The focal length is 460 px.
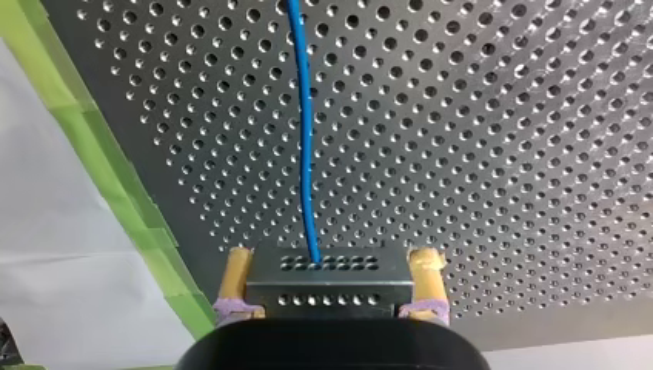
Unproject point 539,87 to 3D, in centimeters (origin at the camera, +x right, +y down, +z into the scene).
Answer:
(14.3, -7.5, 31.5)

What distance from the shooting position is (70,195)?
0.411m

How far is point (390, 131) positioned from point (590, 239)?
0.678 feet

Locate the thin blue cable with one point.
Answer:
[304, 130]

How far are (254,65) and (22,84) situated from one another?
6.95 inches

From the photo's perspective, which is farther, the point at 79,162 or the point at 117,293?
the point at 117,293

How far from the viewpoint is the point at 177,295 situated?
1.584 ft

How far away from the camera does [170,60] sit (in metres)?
0.321

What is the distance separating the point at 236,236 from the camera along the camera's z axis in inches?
16.65

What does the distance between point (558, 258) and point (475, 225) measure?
0.086 meters

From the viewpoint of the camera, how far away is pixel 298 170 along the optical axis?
371 millimetres

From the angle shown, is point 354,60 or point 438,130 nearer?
point 354,60

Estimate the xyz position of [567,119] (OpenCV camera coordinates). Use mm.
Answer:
(169, -55, 329)

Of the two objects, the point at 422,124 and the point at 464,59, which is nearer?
the point at 464,59

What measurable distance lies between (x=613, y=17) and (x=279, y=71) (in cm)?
21.4

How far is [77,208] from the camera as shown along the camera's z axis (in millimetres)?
421

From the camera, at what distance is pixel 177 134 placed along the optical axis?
1.181 feet

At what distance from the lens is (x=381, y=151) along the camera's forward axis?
359 millimetres
